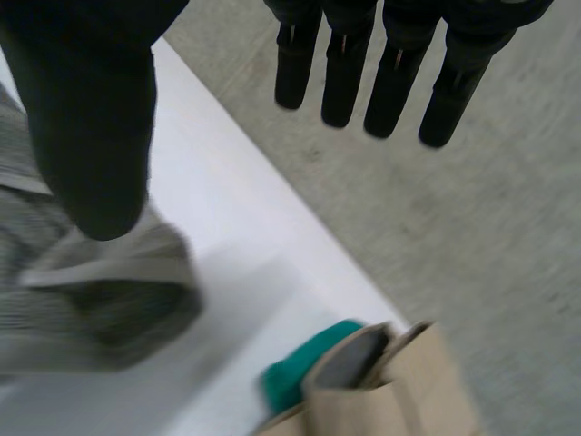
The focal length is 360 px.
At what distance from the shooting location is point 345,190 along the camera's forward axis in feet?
2.036

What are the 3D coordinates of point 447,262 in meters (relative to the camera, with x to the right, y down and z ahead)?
(0.259, 0.076, 0.579)

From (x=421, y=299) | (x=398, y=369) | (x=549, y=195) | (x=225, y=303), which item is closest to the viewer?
(x=398, y=369)

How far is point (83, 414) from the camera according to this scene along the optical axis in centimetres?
21.2

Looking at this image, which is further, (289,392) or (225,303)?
(225,303)

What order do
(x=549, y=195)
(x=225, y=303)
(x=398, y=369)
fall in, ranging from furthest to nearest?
(x=549, y=195) → (x=225, y=303) → (x=398, y=369)

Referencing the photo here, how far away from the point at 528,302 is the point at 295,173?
1.398 ft

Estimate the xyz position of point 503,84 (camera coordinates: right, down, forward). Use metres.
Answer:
(0.302, -0.182, 0.496)

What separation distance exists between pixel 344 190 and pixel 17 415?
51.7 centimetres

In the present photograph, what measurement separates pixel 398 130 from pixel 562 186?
0.787ft

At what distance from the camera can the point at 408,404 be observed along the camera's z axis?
0.228 metres

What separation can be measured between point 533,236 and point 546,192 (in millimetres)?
67

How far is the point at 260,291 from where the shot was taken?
1.317 feet

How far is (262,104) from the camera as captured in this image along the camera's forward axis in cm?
64.7

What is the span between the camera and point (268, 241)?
0.482 m

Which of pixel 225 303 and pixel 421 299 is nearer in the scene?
pixel 225 303

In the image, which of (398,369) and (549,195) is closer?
(398,369)

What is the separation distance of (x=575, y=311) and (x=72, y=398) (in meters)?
0.633

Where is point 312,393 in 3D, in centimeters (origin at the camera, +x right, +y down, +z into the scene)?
(1.6, 11.0, 21.9)

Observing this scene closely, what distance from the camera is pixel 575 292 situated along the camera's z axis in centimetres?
51.6

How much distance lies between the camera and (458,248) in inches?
22.32

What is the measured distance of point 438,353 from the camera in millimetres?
303

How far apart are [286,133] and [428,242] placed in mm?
307
